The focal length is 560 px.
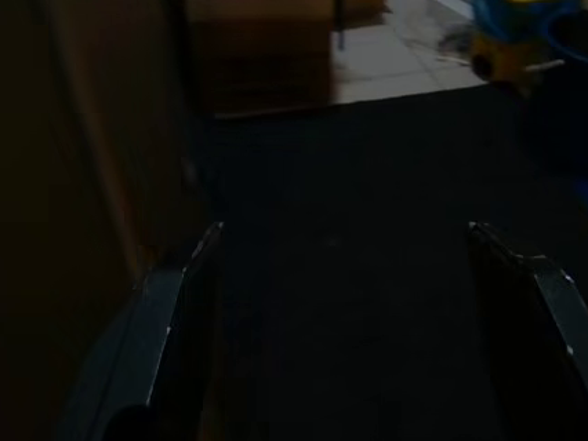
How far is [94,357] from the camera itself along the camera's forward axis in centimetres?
7.6

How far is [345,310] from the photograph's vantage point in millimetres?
977

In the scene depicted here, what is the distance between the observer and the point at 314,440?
871 millimetres

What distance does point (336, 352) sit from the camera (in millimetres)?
935

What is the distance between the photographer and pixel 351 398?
2.942 feet

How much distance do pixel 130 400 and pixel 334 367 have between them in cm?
88.3

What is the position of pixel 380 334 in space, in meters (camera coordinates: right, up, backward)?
(0.144, -0.187, -0.947)

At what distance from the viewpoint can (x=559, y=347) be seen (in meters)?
0.075

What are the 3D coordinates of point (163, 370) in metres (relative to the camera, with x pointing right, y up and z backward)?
(-0.017, -0.019, -0.075)

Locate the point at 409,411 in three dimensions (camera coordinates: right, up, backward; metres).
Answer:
(0.177, -0.292, -0.880)

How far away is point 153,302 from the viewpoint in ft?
0.268

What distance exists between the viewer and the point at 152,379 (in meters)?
0.072

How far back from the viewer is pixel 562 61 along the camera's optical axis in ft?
3.493
